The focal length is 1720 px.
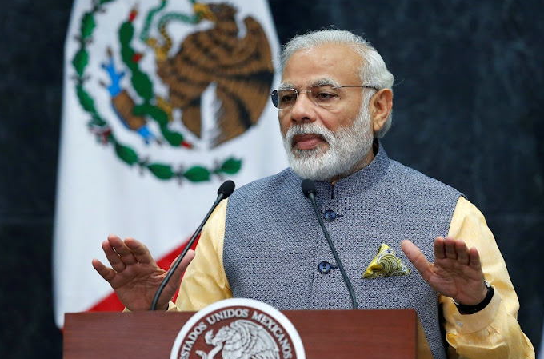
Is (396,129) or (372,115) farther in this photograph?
(396,129)

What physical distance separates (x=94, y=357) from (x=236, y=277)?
165 cm

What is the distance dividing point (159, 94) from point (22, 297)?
107cm

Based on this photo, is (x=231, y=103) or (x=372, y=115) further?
(x=231, y=103)

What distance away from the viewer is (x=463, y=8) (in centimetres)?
730

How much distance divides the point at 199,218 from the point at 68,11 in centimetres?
110

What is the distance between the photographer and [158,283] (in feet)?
15.3

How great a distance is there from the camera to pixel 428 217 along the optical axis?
5.24 meters

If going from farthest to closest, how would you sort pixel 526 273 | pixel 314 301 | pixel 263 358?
pixel 526 273 > pixel 314 301 > pixel 263 358

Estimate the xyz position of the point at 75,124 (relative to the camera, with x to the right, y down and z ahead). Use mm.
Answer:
(-846, -238, 7420)

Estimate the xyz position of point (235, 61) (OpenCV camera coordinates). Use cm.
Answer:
(-16, -51, 748)

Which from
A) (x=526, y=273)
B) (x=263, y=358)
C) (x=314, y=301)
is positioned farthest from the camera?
(x=526, y=273)

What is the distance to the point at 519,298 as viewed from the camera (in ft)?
22.6

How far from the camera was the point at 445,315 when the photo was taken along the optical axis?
5056mm

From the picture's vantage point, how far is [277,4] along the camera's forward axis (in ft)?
24.7

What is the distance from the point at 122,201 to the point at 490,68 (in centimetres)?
166

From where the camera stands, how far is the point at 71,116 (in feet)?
24.4

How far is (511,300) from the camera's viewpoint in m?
4.90

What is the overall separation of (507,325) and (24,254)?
3425 millimetres

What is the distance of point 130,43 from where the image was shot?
753 centimetres

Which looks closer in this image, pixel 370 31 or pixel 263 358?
pixel 263 358

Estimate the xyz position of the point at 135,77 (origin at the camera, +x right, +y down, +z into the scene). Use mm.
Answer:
(-597, -448, 7533)

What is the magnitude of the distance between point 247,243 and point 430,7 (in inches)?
92.2
